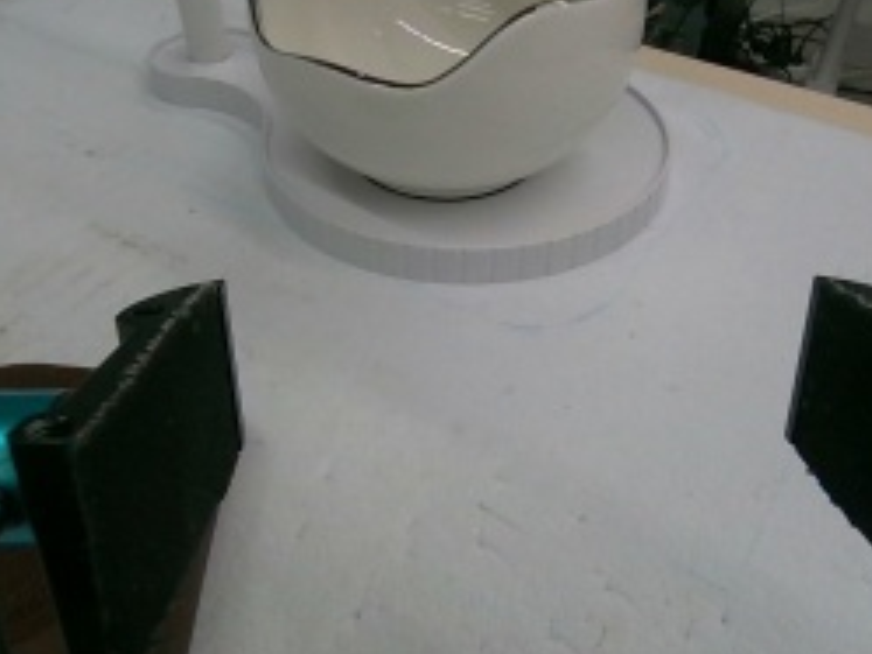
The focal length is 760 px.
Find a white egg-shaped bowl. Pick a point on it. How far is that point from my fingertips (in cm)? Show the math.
Where the fingertips would meet: at (514, 411), depth ≈ 11.2 cm
White egg-shaped bowl: at (488, 110), depth ≈ 22.7 cm
Forward = object depth - fingertip depth = 22.7 - 11.2 = 11.5 cm
Right of the fingertips ≈ 0.1 cm
Down from the fingertips ≈ -8.3 cm
Straight-line distance = √(forward² + right² + down²) = √(11.5² + 0.1² + (-8.3)²) = 14.2 cm
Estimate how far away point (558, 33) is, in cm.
21.8
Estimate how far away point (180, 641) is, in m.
0.164
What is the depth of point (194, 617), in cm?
17.6
